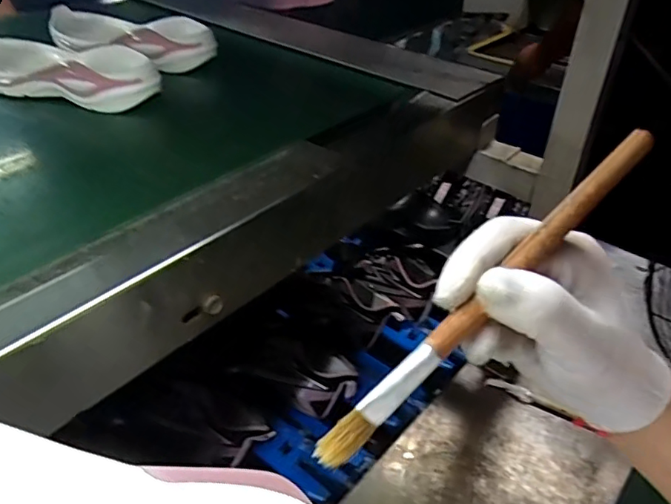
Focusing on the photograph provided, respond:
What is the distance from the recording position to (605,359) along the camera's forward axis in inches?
8.68

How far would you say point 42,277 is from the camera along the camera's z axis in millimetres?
358

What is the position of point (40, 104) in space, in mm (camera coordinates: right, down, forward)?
(-312, -156, 577)

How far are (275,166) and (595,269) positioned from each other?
303 mm

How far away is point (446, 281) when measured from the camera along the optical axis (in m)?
0.226

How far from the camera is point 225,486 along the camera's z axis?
0.241 metres

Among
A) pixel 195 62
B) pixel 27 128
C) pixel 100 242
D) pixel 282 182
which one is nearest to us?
pixel 100 242

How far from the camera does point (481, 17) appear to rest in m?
2.409

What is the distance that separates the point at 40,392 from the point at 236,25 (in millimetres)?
541

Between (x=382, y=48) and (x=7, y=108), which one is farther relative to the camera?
(x=382, y=48)

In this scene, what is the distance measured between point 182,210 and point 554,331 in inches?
11.76

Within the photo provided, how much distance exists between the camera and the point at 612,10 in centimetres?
49.0

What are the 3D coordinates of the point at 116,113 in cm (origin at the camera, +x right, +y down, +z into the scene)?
(-22.5, -14.3, 55.9)

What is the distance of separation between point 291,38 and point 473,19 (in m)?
1.975

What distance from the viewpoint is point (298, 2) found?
196.2 centimetres

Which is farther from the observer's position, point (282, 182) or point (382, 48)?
point (382, 48)

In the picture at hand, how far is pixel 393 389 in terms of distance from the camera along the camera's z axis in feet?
0.745

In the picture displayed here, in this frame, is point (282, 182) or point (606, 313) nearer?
point (606, 313)

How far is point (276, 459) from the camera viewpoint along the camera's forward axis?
706 mm

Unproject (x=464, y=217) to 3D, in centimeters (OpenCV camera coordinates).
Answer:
(25.1, -6.6, 104.1)

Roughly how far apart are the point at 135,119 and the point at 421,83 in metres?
0.314

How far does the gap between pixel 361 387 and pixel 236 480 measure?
54.9 centimetres

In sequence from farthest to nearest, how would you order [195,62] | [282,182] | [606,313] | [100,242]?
[195,62] → [282,182] → [100,242] → [606,313]
